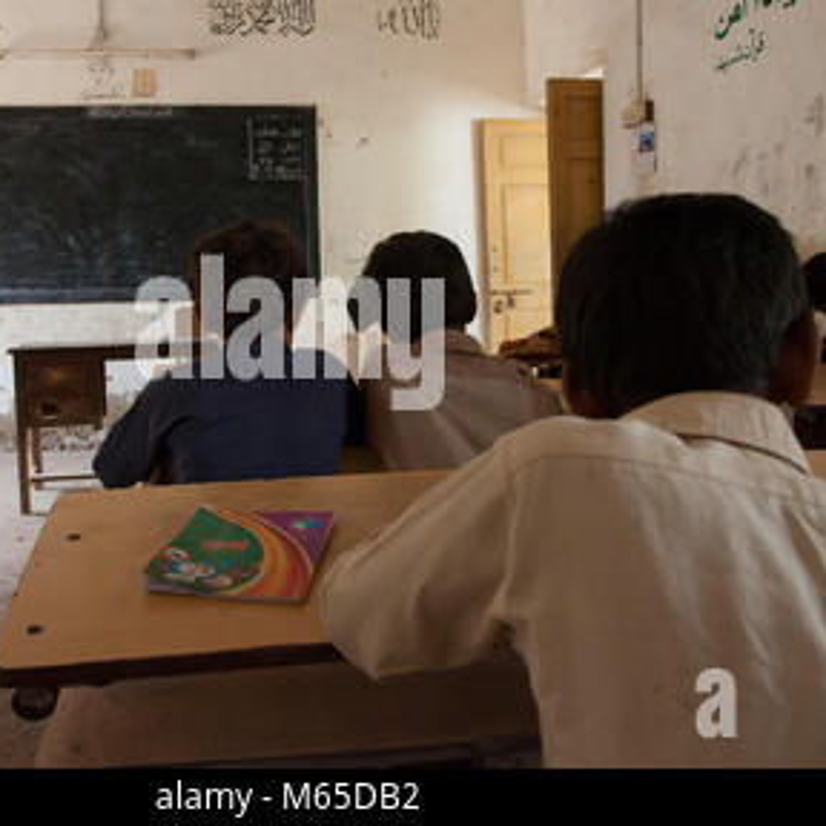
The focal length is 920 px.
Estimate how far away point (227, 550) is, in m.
1.065
